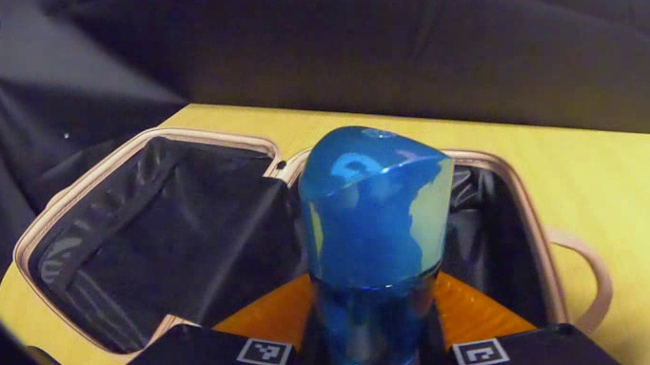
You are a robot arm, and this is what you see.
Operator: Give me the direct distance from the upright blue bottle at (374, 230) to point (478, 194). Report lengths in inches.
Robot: 9.9
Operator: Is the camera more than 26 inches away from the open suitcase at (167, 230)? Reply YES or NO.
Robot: NO.
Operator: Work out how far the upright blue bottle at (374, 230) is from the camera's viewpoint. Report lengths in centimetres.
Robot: 9.1
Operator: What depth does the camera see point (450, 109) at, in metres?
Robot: 0.468
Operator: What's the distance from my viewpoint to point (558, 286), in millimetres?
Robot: 156
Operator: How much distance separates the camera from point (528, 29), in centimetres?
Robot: 29.4
